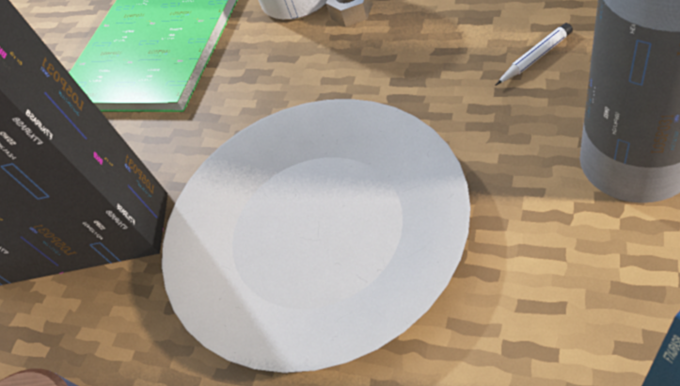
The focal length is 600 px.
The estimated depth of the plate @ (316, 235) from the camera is 0.452 metres.
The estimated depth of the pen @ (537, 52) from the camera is 0.497 metres.
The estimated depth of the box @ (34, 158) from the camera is 0.383 metres.
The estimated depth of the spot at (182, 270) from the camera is 0.448 metres.
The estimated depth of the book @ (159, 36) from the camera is 0.636 metres.
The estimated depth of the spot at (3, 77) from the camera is 0.341 metres.
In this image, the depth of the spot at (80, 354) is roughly 0.448 metres.
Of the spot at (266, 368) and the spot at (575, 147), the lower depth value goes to the spot at (266, 368).
